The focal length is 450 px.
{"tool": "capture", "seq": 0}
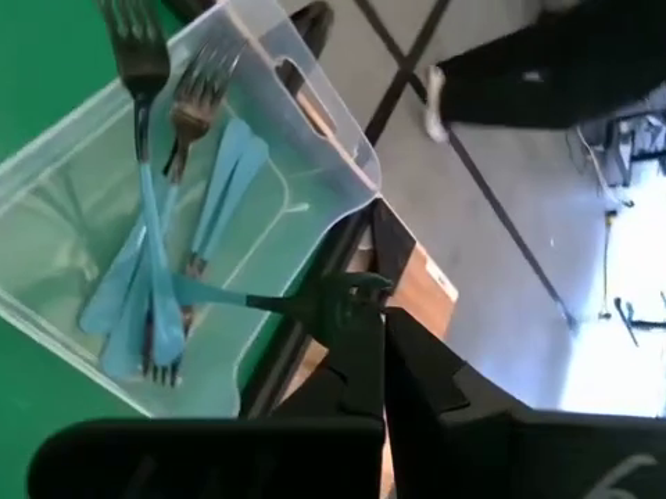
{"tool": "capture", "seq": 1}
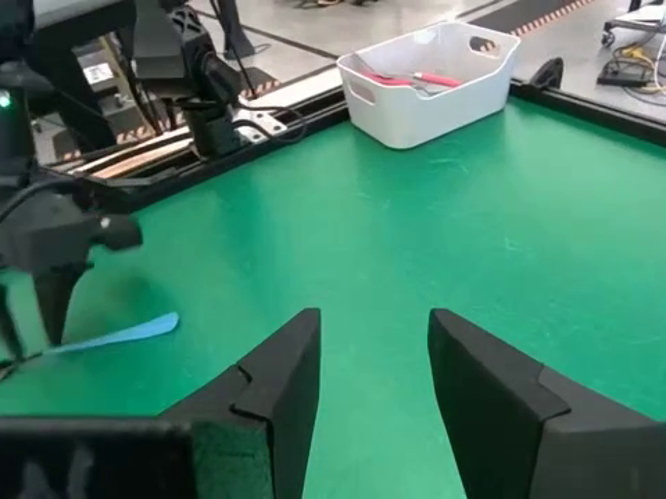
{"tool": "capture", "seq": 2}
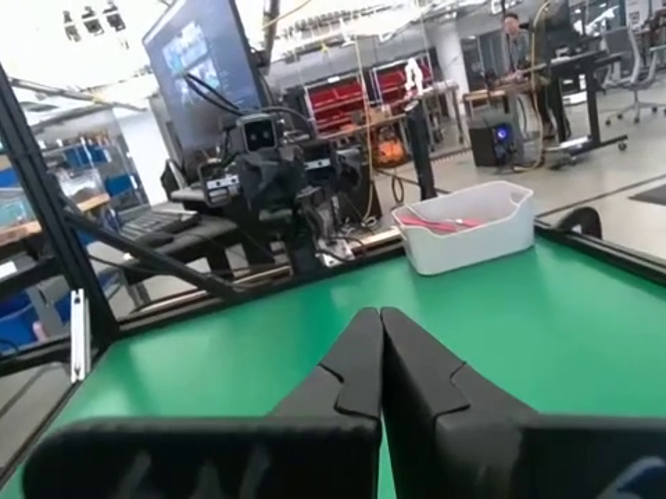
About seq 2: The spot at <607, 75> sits 5.09 meters from the camera.
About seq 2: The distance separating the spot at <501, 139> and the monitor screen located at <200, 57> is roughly 4.08 meters.
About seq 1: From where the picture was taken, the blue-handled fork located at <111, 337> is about 0.38 meters away.
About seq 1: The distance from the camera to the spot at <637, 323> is 0.31 meters.
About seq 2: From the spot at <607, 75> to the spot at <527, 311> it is 5.81 meters.
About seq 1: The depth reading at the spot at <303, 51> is 3.52 meters.
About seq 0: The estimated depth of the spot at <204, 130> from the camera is 0.28 meters.
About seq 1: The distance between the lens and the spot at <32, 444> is 0.03 meters.
